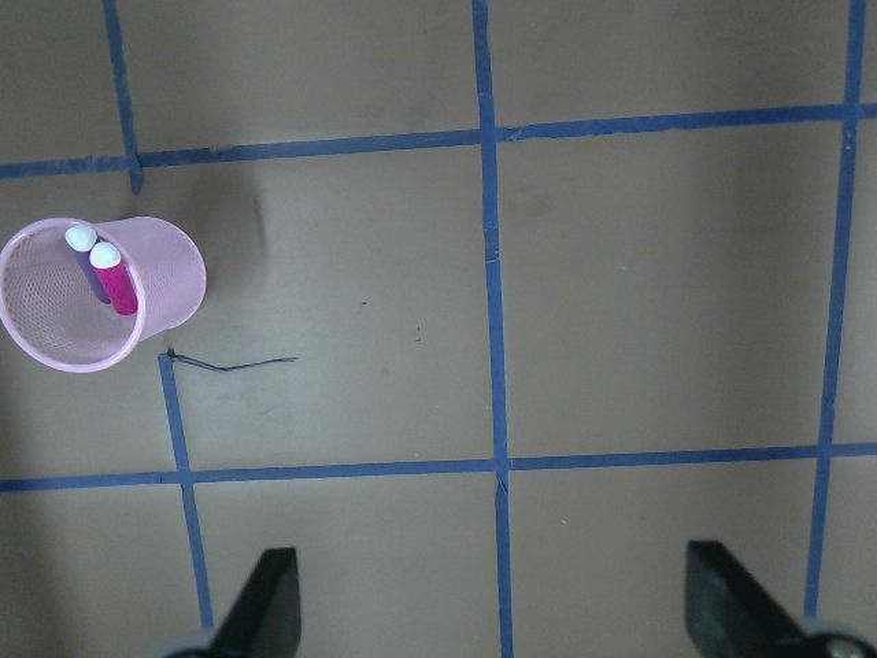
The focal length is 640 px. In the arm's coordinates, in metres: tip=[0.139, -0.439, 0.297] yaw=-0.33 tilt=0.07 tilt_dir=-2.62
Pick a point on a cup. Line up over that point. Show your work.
Cup: pixel (155, 276)
Spot straight below the gripper: (478, 338)
Error right in the image ≈ -0.194 m
Error up in the image ≈ 0.057 m
Image right, in the arm's axes = (cos(yaw), sin(yaw)) = (cos(-0.33), sin(-0.33)) = (0.946, -0.324)
Image up, in the arm's axes = (-sin(yaw), cos(yaw)) = (0.324, 0.946)
Move = error right × image right + error up × image up = -0.194 × (0.946, -0.324) + 0.057 × (0.324, 0.946) = (-0.165, 0.117) m
Target = tip + move = (0.139, -0.439) + (-0.165, 0.117) = (-0.026, -0.322) m
Distance to move = √((-0.165)² + 0.117²) = 0.202 m
Lined up before the move (within 0.02 m)? 0.202 ≥ 0.02, so no
